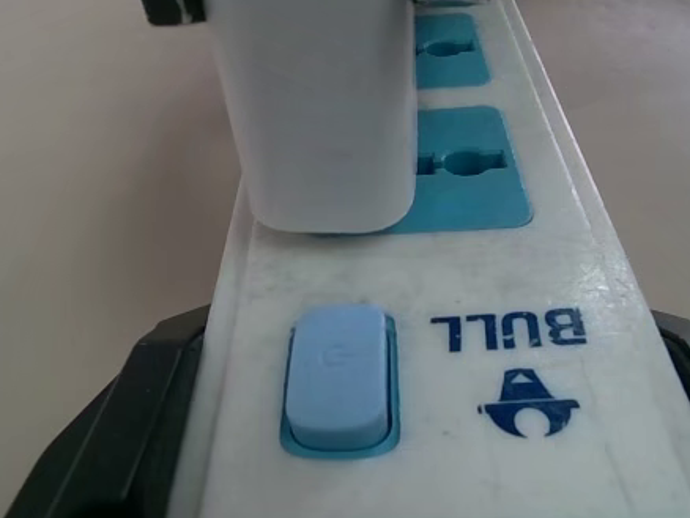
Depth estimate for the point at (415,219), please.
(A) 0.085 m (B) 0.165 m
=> A
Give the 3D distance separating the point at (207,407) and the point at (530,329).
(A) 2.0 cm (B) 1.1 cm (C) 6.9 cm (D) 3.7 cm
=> D
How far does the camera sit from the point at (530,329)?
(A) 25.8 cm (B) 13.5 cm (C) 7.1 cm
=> C
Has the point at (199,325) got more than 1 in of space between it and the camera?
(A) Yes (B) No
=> A
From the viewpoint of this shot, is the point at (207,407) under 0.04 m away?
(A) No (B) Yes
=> A
